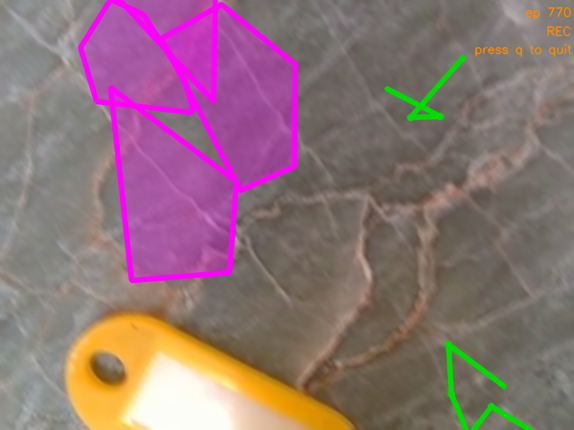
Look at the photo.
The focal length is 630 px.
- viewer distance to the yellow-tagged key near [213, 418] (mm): 95
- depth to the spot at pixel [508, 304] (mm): 86
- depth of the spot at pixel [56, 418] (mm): 102
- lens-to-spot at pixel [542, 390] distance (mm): 89
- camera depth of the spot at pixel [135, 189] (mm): 89
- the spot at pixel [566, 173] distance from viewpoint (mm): 80
